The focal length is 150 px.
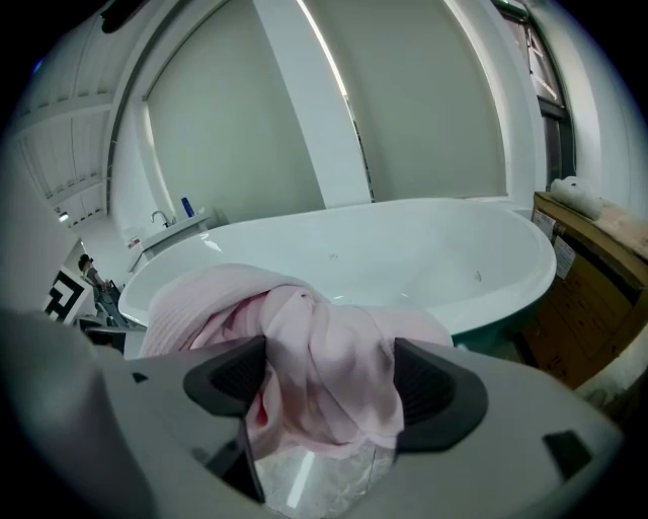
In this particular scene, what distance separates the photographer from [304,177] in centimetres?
75.8

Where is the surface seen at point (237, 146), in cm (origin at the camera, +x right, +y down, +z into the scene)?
(-54.1, -73.0, 72.5)

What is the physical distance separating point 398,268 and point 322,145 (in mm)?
627

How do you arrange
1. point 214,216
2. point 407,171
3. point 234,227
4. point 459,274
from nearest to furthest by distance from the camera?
point 459,274 → point 407,171 → point 234,227 → point 214,216

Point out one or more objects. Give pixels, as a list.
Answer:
- cloth [314,364]

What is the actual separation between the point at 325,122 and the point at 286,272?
721mm

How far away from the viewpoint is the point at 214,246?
0.733 m

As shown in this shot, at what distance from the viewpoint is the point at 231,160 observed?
0.781m

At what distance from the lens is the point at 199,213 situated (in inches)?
32.63

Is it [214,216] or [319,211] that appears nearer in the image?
[319,211]

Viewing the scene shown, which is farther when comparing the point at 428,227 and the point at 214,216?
the point at 214,216

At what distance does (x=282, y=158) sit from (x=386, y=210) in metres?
0.615

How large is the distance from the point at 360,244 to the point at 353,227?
3.21 inches

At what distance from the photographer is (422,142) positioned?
541mm

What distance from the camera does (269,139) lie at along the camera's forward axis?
67.7cm

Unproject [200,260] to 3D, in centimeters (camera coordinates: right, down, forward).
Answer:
(-65.3, -2.9, 67.5)

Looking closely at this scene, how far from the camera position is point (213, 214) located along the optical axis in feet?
3.401

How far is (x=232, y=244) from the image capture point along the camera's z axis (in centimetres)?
76.8
